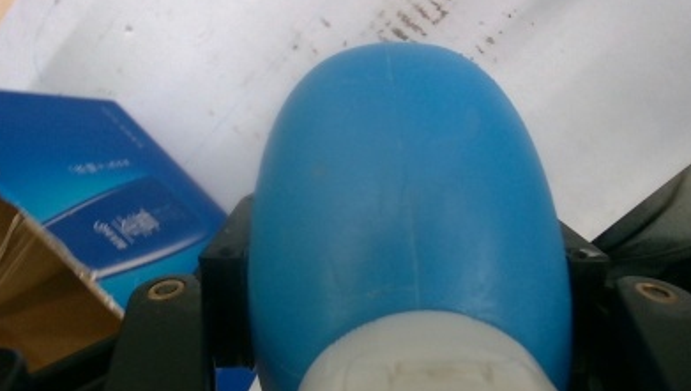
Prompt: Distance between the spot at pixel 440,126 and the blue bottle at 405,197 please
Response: 1.6 centimetres

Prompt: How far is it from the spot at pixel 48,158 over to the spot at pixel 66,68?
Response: 16.2 centimetres

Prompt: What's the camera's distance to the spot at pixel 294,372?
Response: 6.6 centimetres

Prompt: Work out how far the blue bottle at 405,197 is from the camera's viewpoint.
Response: 6.6 centimetres

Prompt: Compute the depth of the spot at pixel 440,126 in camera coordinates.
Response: 7.1 centimetres

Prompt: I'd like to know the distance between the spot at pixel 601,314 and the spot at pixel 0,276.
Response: 28.2 centimetres

